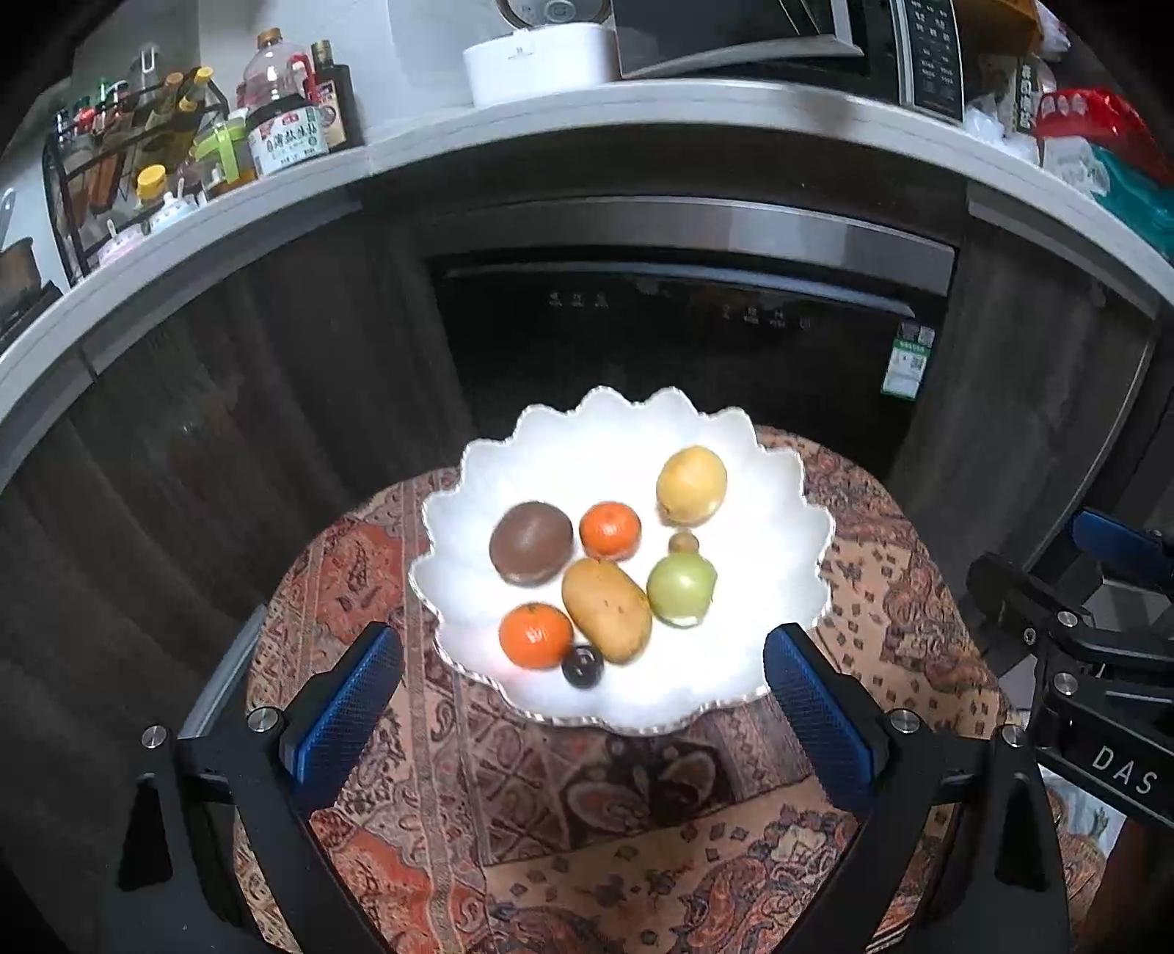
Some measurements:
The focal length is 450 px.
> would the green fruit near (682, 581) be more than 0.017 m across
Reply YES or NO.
YES
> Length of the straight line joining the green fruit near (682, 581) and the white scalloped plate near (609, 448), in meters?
Approximately 0.154 m
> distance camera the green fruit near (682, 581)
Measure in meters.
Approximately 0.277 m
